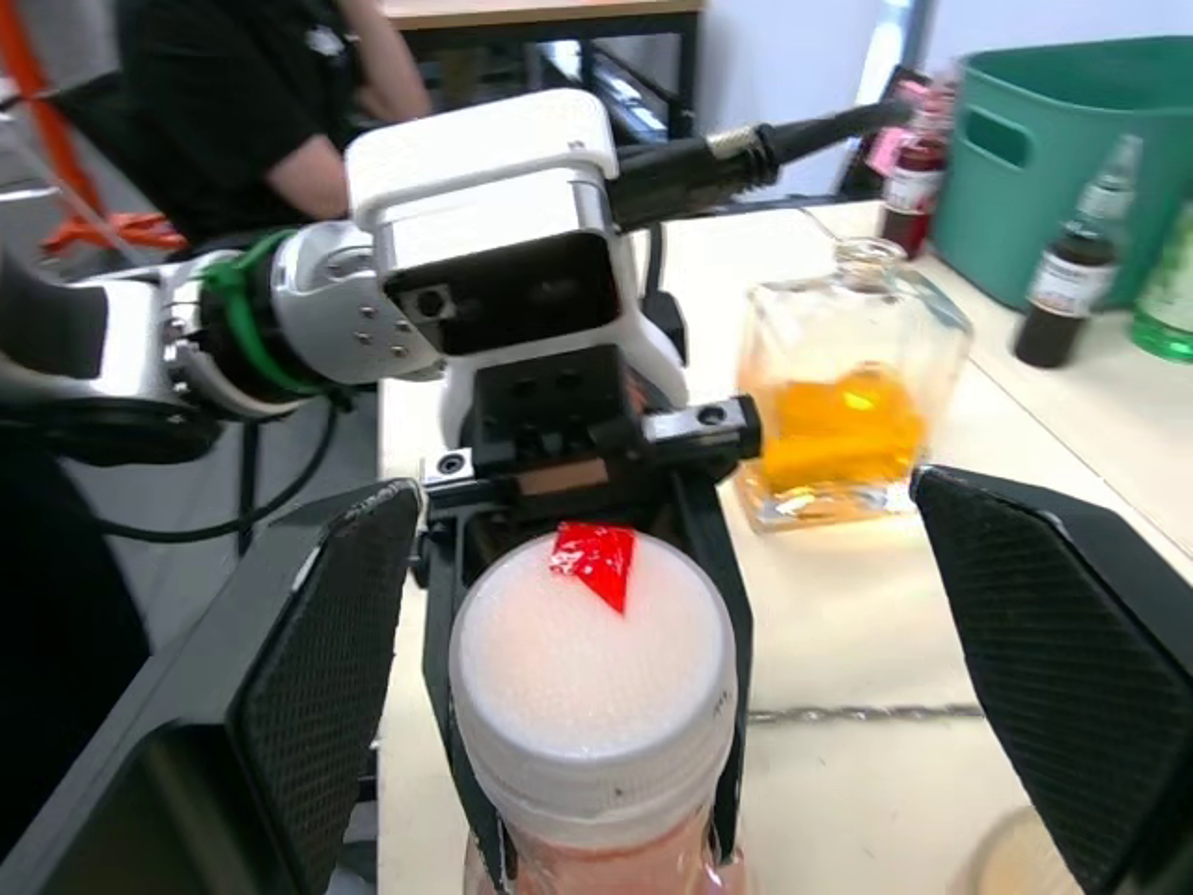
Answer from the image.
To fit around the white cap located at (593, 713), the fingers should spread 0.034 m.
